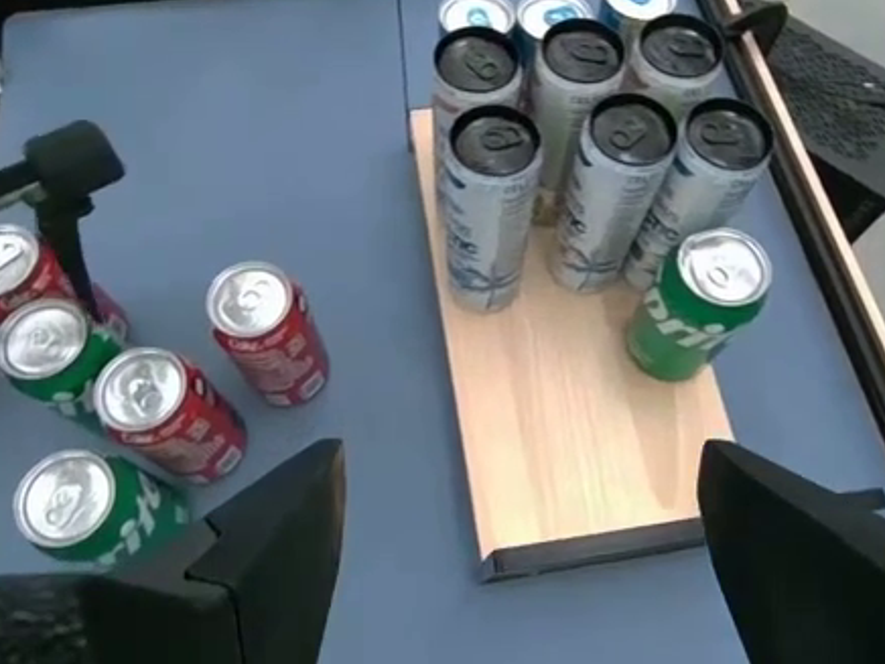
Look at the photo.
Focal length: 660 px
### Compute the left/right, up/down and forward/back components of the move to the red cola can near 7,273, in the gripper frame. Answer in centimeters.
30.9 to the left / 4.0 down / 31.8 forward

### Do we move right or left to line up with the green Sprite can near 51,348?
left

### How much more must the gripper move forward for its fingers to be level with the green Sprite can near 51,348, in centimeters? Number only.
28.3

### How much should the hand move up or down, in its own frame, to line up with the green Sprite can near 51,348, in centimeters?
7.9 down

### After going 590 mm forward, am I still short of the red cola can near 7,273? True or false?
false

